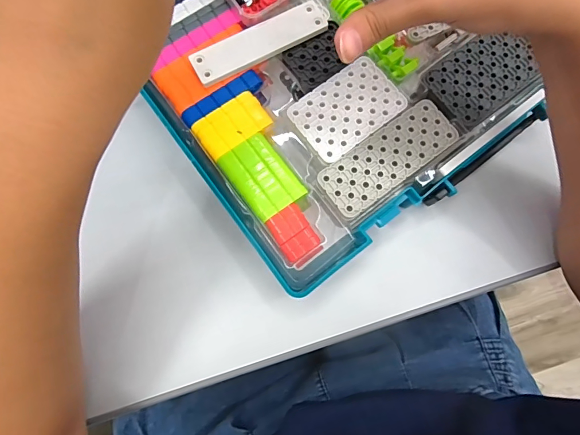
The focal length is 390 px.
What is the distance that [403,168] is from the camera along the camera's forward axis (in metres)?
0.27

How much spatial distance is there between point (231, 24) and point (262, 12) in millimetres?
25

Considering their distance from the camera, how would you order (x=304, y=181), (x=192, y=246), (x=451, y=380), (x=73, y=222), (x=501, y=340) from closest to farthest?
(x=73, y=222) → (x=304, y=181) → (x=192, y=246) → (x=451, y=380) → (x=501, y=340)

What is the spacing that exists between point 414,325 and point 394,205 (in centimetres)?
22.1

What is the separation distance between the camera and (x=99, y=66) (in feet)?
0.43

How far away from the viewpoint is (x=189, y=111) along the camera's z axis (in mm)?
269

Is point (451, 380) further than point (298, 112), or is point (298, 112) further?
point (451, 380)

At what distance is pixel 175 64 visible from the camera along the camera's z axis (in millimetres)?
271

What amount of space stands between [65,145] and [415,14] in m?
0.16

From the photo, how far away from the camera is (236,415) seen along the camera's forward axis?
15.97 inches

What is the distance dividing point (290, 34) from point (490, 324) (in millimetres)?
381

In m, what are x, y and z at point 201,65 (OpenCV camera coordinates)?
(-0.062, -0.107, 0.266)

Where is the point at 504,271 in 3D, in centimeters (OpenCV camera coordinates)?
(15.9, 3.9, 29.4)

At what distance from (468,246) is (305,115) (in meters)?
0.16

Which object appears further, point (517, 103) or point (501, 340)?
point (501, 340)

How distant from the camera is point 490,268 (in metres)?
0.29

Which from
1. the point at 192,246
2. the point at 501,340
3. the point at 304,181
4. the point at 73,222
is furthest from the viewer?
the point at 501,340

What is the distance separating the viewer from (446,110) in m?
0.27

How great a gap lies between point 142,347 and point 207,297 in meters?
0.06

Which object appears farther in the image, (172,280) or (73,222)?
(172,280)

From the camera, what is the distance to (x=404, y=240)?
297 mm

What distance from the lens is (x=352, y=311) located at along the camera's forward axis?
0.29 meters

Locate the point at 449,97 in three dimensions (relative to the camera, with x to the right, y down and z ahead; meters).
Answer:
(0.115, -0.087, 0.275)
